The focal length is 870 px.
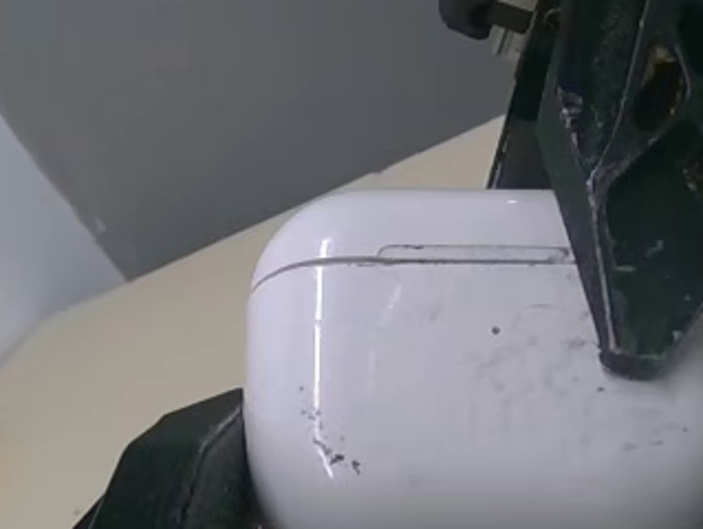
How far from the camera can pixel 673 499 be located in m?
0.08

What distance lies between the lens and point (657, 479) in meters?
0.08

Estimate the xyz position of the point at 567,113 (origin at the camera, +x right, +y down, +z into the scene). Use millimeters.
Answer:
(23, -16, 91)

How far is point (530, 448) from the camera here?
81mm

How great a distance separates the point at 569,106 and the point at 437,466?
0.133 ft

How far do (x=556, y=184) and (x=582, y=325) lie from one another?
0.054 feet

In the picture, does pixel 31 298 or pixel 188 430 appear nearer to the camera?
pixel 188 430

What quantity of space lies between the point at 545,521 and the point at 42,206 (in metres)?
0.91

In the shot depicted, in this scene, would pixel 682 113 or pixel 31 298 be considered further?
pixel 31 298

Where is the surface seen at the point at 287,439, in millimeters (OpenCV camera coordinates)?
(-6, 17, 84)

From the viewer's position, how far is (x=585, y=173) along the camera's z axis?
0.285 ft

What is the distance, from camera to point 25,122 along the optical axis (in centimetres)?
92.6

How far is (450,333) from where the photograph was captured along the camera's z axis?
8.7 centimetres

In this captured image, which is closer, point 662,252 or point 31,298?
point 662,252

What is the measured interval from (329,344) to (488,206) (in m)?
0.02

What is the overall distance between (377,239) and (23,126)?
2.987 ft

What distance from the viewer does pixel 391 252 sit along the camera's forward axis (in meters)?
0.09

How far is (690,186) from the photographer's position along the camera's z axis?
0.09m

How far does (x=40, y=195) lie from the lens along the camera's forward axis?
3.045 ft

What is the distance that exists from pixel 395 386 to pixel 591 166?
30 millimetres

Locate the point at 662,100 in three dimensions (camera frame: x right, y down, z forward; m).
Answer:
(0.032, -0.017, 0.087)
